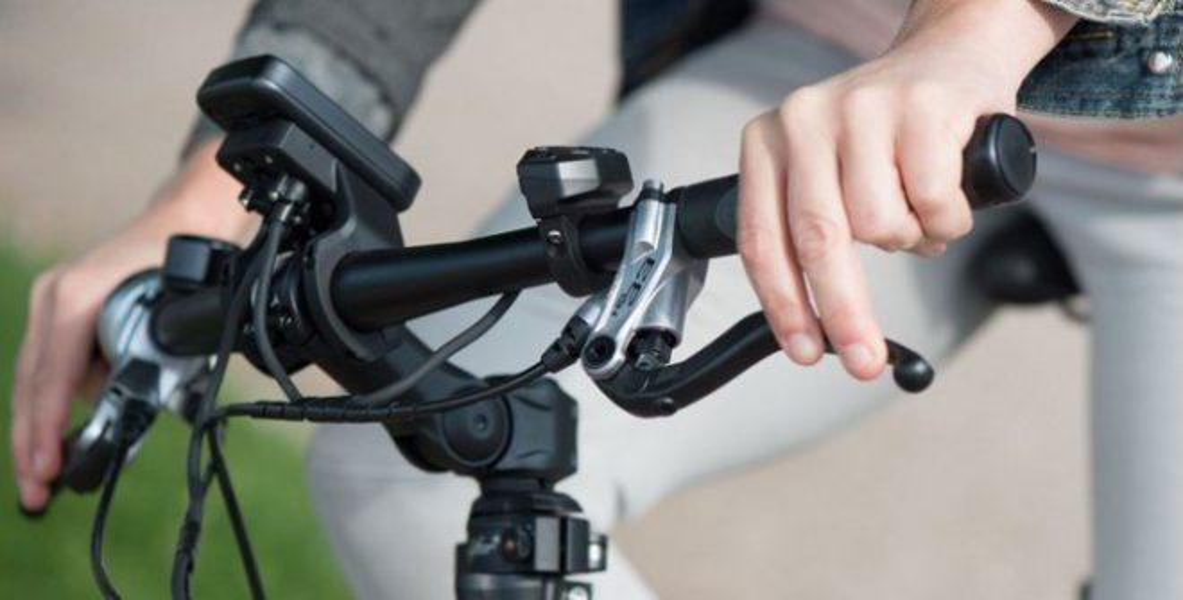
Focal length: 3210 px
Prompt: How much greater is the camera distance to the surface at (x=368, y=197) than to the black handlebar grip at (x=979, y=183)?
1: 0.07 m
2: 0.11 m
3: 0.32 m
4: 0.19 m
Response: 4

Prompt: How far back from the lens is the surface at (x=203, y=303)?
1: 1.44 m
2: 3.69 m
3: 5.92 m
4: 2.30 m
Response: 1

Prompt: The black handlebar grip at (x=979, y=183) and the surface at (x=368, y=197): distance?
1: 0.49 m
2: 1.34 m
3: 0.30 m
4: 0.81 m
Response: 3

Prompt: Checking: how far is the surface at (x=703, y=233) from my camera right now?
1: 0.74 m
2: 1.19 m
Response: 2

Prompt: What's the 3D distance the surface at (x=103, y=432) to the surface at (x=703, y=233)?
1: 0.42 m
2: 1.66 m
3: 0.83 m
4: 0.21 m
Response: 1

Prompt: Estimate depth: the surface at (x=103, y=432).
1: 2.87 m
2: 1.50 m
3: 0.78 m
Response: 2

